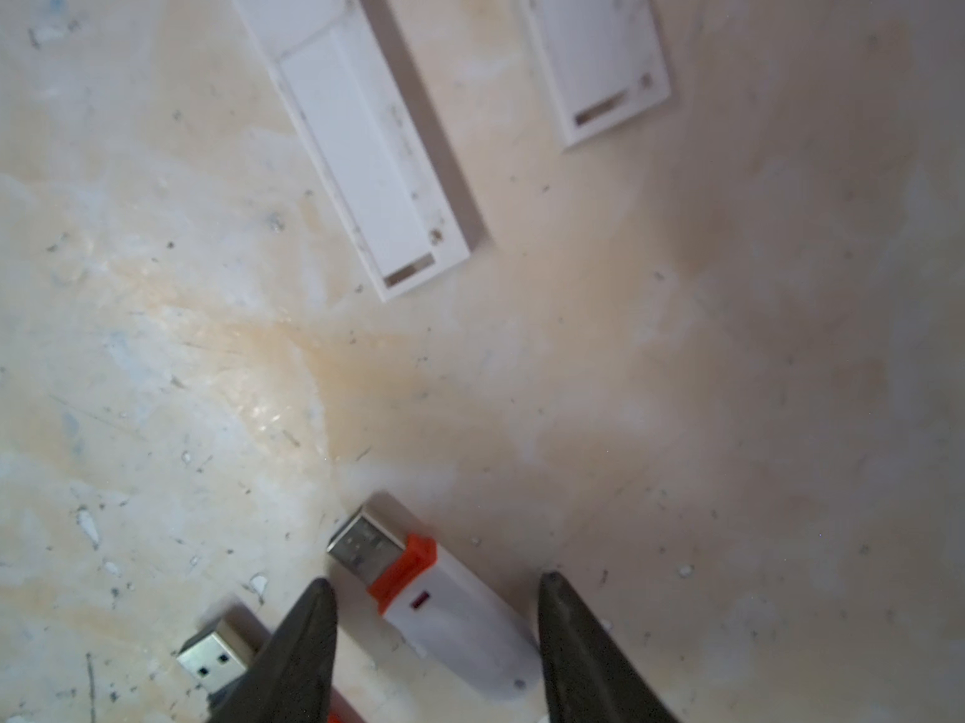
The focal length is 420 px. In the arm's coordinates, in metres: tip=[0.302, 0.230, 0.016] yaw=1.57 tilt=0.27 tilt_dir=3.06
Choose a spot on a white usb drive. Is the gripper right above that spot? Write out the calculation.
White usb drive: pixel (450, 612)
Spot straight below the gripper: (437, 599)
Offset right in the picture ~ 0.003 m
Offset up in the picture ~ -0.001 m
Picture right, in the arm's axes = (cos(yaw), sin(yaw)) = (cos(1.57), sin(1.57)) = (0.001, 1.000)
Picture up, in the arm's axes = (-sin(yaw), cos(yaw)) = (-1.000, 0.001)
Move = offset right * picture right + offset up * picture up = 0.003 * (0.001, 1.000) + (-0.001) * (-1.000, 0.001) = (0.001, 0.003) m
Target = tip + move = (0.302, 0.230) + (0.001, 0.003) = (0.303, 0.233) m
Distance to move = sqrt(0.001**2 + 0.003**2) = 0.003 m
Lined up (within 0.02 m)? 0.003 < 0.02, so yes
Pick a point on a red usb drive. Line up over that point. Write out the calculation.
Red usb drive: pixel (213, 654)
Spot straight below the gripper: (437, 599)
Offset right in the picture ~ -0.050 m
Offset up in the picture ~ -0.012 m
Picture right, in the arm's axes = (cos(yaw), sin(yaw)) = (cos(1.57), sin(1.57)) = (0.001, 1.000)
Picture up, in the arm's axes = (-sin(yaw), cos(yaw)) = (-1.000, 0.001)
Move = offset right * picture right + offset up * picture up = -0.050 * (0.001, 1.000) + (-0.012) * (-1.000, 0.001) = (0.012, -0.050) m
Target = tip + move = (0.302, 0.230) + (0.012, -0.050) = (0.314, 0.180) m
Distance to move = sqrt(0.012**2 + (-0.050)**2) = 0.051 m
Lined up before moving (within 0.02 m)? 0.051 >= 0.02, so no
